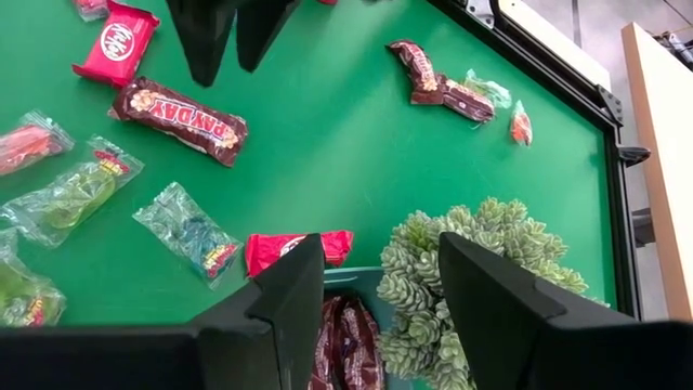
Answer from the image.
If you flipped this picture across its horizontal axis, on which side of the green plant at pixel [417, 262] would the red bar at pixel [115, 42] be: right or left?
A: right B: left
Answer: B
If the photo is revealed on screen with an upward wipe, which of the green plant at pixel [417, 262] or the red bar at pixel [115, 42] shows up first?
A: the green plant B: the red bar
Answer: A
Does the red bar at pixel [115, 42] lie within pixel columns width / 2 to width?
A: no B: yes
Answer: A
